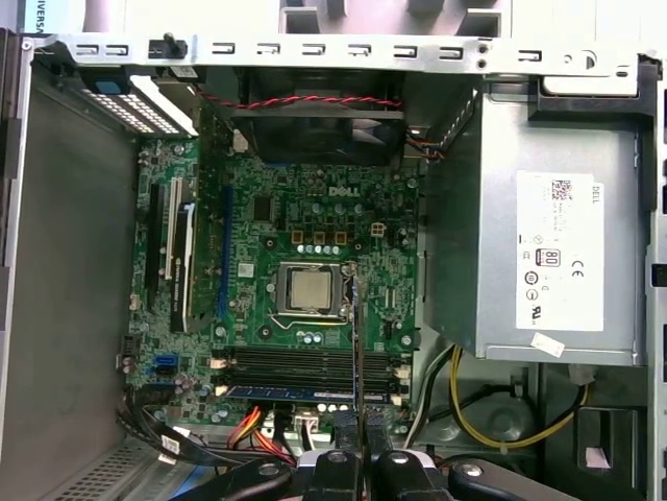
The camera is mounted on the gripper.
The surface at column 143, row 211 and the surface at column 206, row 198 sit about nine centimetres from each other.
Along the optical axis, the surface at column 143, row 317 is offset behind the surface at column 622, row 284 by fifteen centimetres.
The estimated distance from the surface at column 108, row 99 to the surface at column 470, row 210 is twenty-five centimetres.
The straight-line distance between the surface at column 213, row 282 and the surface at column 143, row 317 is eight centimetres.
The estimated depth of the surface at column 108, row 99 from the camera is twenty-eight centimetres.
In this photo, of the surface at column 143, row 211 and the surface at column 206, row 198, the one closer to the camera is the surface at column 206, row 198.
In this photo, of the surface at column 470, row 210 and the surface at column 213, row 282, the more distant one is the surface at column 213, row 282.
